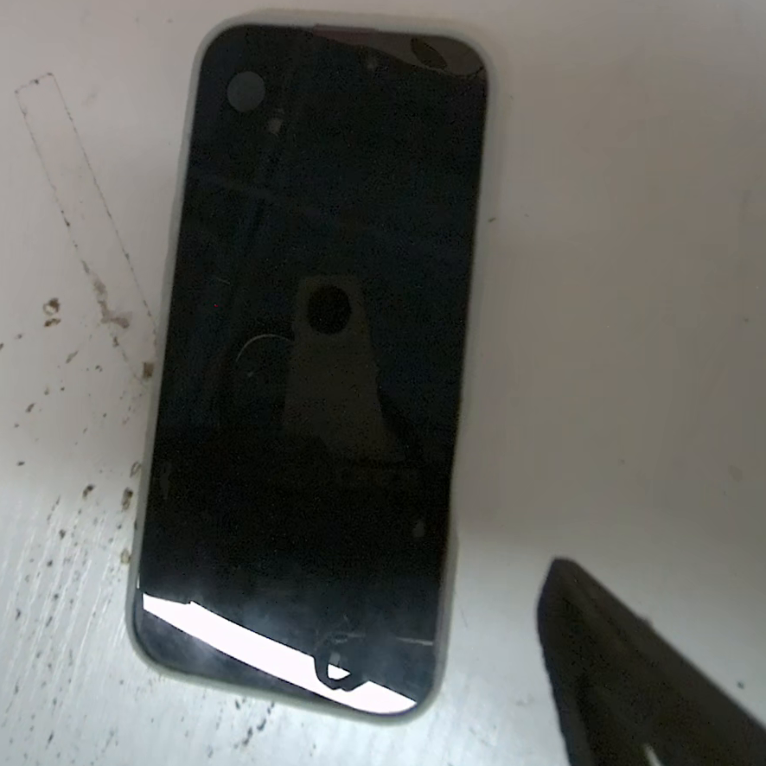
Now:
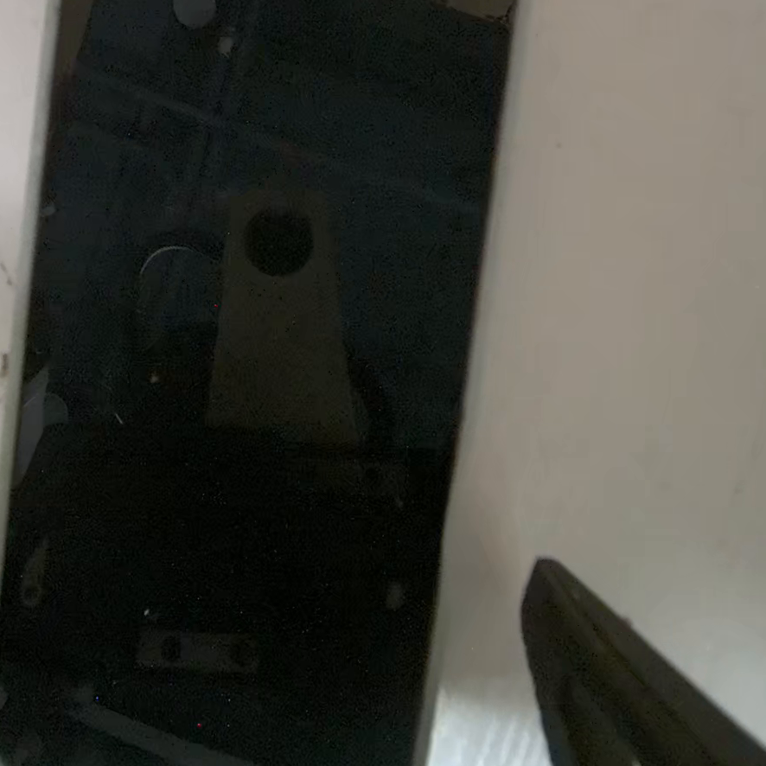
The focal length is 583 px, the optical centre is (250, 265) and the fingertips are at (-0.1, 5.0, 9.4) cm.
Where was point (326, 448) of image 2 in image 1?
[365, 458]
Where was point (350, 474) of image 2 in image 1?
[382, 476]
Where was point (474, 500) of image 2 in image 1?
[470, 467]
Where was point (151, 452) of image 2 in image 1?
[242, 455]
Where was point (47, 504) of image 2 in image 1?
[170, 483]
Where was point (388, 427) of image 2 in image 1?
[408, 442]
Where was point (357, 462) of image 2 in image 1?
[386, 469]
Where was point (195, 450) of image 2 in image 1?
[273, 455]
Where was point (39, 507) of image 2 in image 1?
[164, 485]
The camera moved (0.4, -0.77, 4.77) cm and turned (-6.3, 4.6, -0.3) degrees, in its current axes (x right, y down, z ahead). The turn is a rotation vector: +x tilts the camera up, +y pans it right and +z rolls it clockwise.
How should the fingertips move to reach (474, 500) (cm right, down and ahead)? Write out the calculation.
Same point in image 1: (470, 467)
Lens distortion: small
Corrected for the turn = (470, 467) rotated by (6.3, -4.6, 0.3) degrees = (411, 394)
Shift in y = 394 - 500 = -106 px
Pixels from centre = 394 - 265 = 129 px
Depth = (focal length · move down - pixels from centre · move ahead) / shift = (583 · (-0.77) - 129 · 4.77) / (-106) = (-448.91 - 615.33) / (-106) = -1064.24 / (-106) = 10.0 cm
Right of the camera ≈ 3.8 cm
Down from the camera ≈ 3.8 cm
From the fingertips = (right, down, depth) - fingertips = (3.8, 3.8, 10.0) - (-0.1, 5.0, 9.4) = (3.9, -1.2, 0.6) cm
Would closing now pinch that exact spot? maybe
